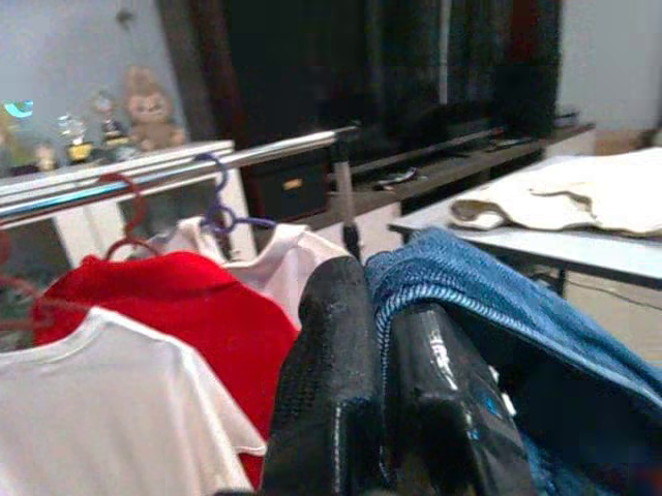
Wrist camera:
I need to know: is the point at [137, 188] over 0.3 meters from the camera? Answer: yep
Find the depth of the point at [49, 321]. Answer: 0.461 meters
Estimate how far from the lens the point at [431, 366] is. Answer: 0.061 meters
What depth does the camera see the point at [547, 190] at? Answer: 0.751 meters
